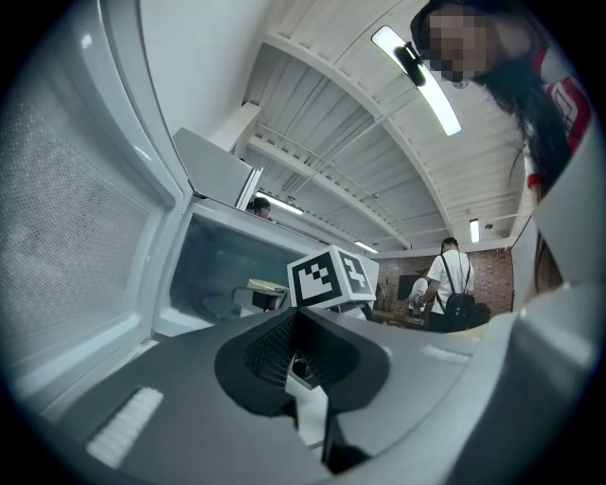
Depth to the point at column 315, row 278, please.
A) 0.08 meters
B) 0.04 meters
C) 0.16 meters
C) 0.16 meters
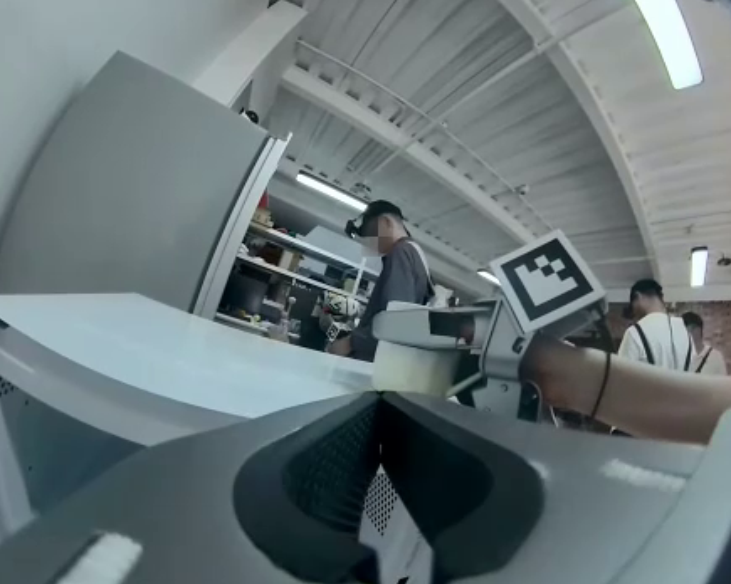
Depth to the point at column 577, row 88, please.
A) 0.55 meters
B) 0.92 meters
B) 0.92 meters
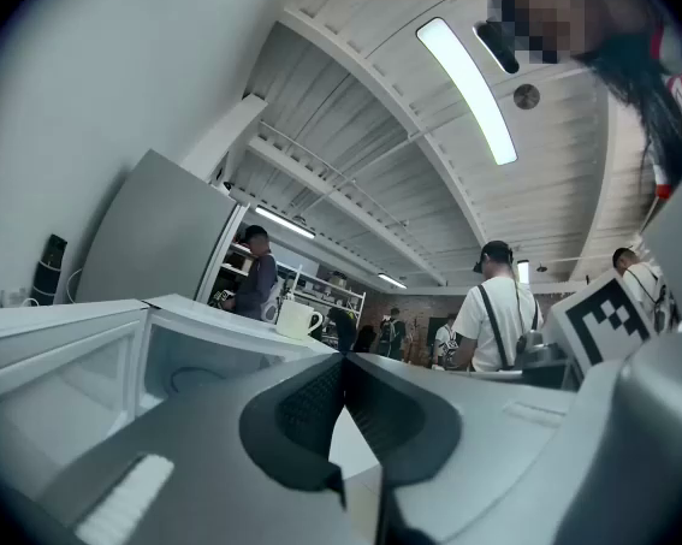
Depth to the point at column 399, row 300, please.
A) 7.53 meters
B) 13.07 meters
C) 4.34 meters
C) 4.34 meters
